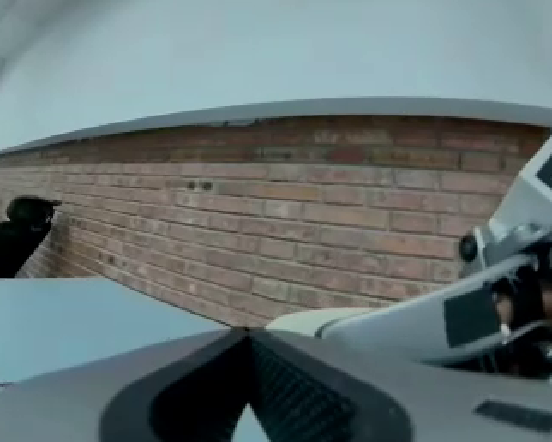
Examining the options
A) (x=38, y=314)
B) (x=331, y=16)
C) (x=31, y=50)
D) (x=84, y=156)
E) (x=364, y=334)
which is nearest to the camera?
(x=364, y=334)

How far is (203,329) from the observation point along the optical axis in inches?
28.73

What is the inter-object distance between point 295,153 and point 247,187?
0.19 meters

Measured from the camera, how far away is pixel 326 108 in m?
0.66

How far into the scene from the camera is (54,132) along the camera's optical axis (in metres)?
1.13

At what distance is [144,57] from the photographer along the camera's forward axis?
899mm

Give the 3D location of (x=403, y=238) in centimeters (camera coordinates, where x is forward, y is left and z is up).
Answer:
(65.1, -33.4, -5.0)

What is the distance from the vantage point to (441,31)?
0.52 meters

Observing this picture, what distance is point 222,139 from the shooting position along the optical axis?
87.7 cm

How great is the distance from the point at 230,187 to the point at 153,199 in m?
0.36

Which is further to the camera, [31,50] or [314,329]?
[31,50]

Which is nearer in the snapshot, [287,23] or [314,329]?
[314,329]

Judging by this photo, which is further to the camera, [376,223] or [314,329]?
[376,223]

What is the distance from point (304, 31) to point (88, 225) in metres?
1.27

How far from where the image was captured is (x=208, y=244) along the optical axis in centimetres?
84.7

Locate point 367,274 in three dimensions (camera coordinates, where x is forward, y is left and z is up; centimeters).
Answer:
(67.3, -24.3, -14.4)

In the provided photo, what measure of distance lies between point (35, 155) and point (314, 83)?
2.19 meters

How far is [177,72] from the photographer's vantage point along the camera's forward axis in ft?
2.66

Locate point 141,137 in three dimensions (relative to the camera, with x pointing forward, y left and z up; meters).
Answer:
(1.031, 0.602, 0.371)

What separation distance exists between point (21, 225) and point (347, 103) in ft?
4.86

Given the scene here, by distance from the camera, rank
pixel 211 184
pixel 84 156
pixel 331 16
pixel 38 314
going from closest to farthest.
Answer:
pixel 38 314 → pixel 331 16 → pixel 211 184 → pixel 84 156

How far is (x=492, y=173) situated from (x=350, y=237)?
425mm

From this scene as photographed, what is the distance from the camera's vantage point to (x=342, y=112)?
668mm
